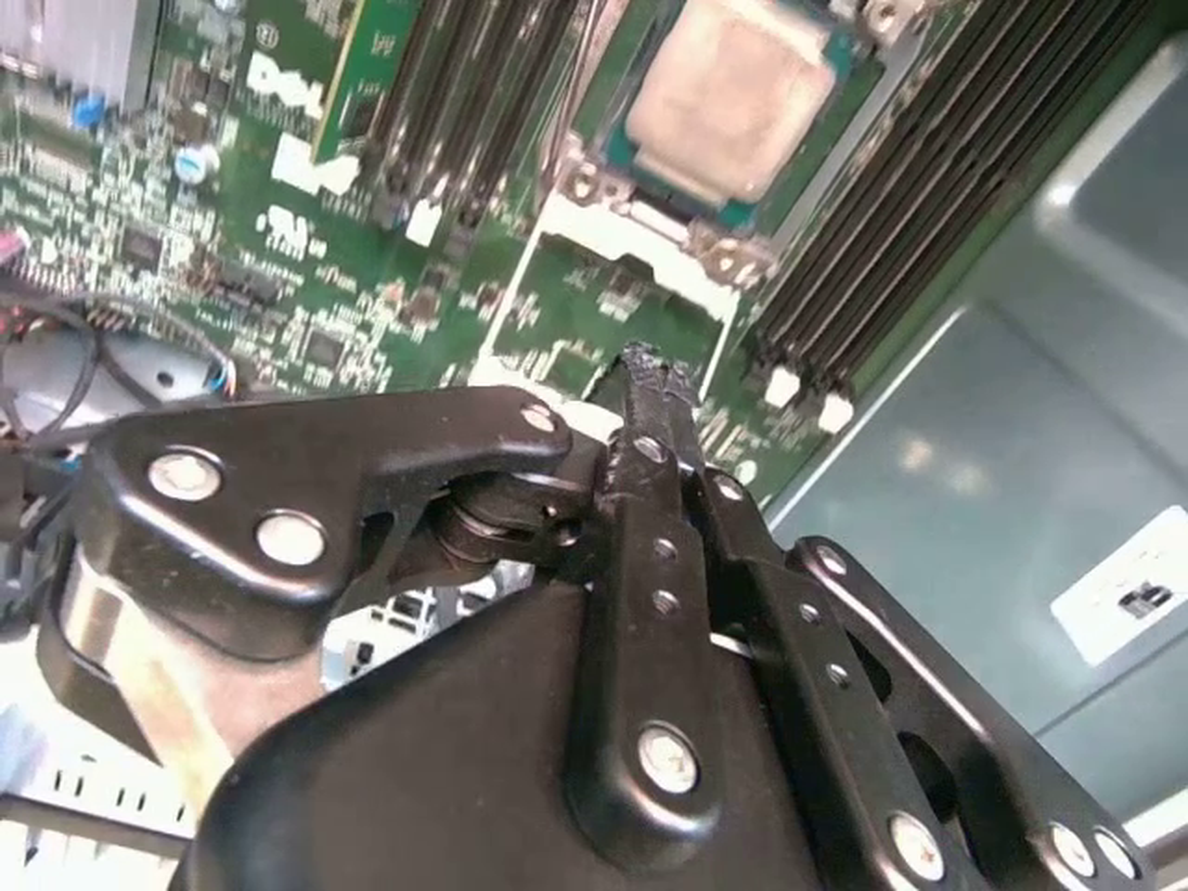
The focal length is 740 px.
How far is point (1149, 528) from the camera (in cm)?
14.2
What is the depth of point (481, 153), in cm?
19.8
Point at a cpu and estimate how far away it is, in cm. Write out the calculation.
Position in the image: (728, 95)
Opposite edges: (658, 53), (802, 138)
Apparent size = √((802 − 658)² + (138 − 53)²) = 167 px
True size ≈ 4.3 cm
Depth = focal length × true size ÷ apparent size = 740 × 4.3 ÷ 167 = 19.1 cm
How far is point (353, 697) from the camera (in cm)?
6.2
